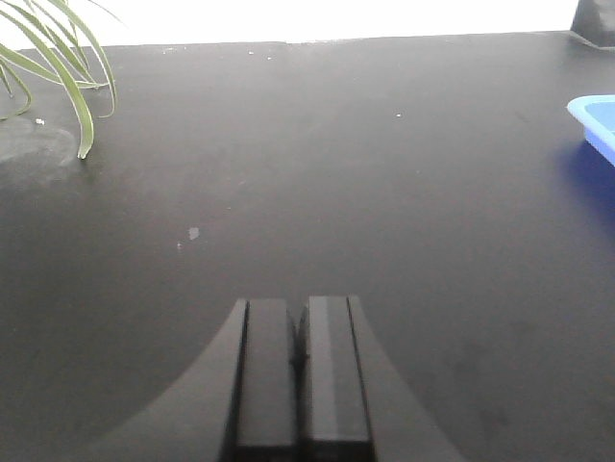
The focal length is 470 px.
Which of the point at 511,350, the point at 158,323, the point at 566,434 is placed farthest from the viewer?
the point at 158,323

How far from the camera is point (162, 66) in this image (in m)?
0.66

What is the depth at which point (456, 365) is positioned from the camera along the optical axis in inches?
10.25

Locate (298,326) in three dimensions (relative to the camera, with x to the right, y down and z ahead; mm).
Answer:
(0, 26, 106)

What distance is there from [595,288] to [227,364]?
299mm

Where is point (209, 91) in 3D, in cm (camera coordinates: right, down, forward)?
(-10.8, -14.7, 59.1)

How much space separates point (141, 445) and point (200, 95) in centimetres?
55.4

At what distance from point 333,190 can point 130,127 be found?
24.8 centimetres

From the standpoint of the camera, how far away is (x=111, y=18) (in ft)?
2.52

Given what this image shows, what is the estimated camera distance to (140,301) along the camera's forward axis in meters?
0.30

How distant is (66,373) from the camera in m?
0.26

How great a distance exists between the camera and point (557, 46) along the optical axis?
692 millimetres

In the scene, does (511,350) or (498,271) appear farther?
(498,271)

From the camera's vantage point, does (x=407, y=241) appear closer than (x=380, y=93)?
Yes

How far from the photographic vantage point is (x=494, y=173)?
1.380 ft

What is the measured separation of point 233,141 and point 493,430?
34.9 cm

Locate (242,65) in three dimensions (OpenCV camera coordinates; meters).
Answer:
(-0.075, -0.199, 0.658)

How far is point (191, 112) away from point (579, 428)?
1.508 feet

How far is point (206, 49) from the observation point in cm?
70.4

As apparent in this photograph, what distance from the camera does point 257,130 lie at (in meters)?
0.50

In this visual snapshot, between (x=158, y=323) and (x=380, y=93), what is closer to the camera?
(x=158, y=323)

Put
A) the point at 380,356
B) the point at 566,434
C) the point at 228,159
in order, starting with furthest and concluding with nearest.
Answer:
1. the point at 228,159
2. the point at 566,434
3. the point at 380,356

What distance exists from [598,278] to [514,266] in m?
0.05
